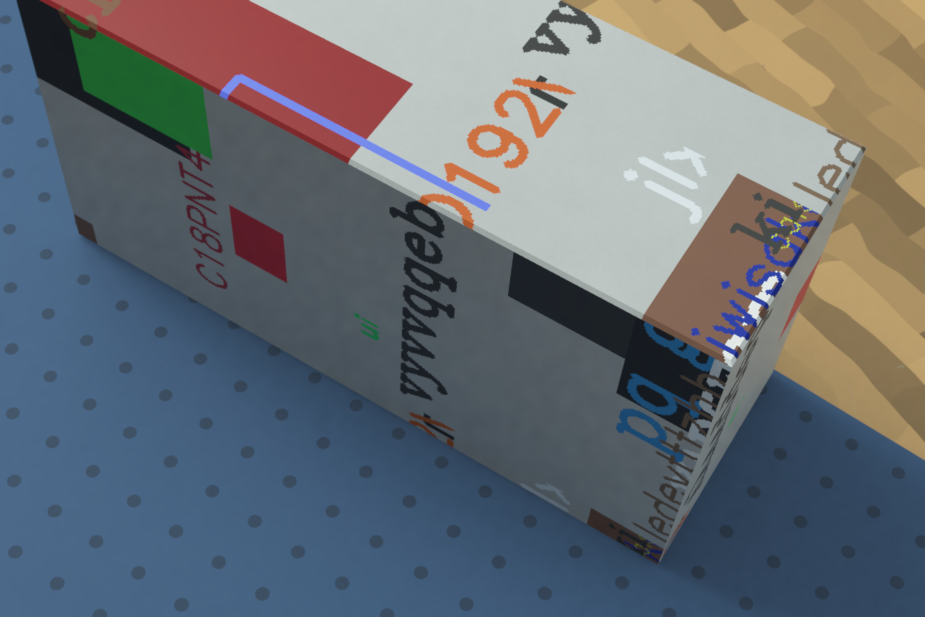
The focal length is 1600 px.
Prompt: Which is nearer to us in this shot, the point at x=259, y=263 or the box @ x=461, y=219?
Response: the box @ x=461, y=219

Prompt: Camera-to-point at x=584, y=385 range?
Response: 33.1 centimetres

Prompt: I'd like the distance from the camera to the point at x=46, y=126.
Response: 43.5 centimetres

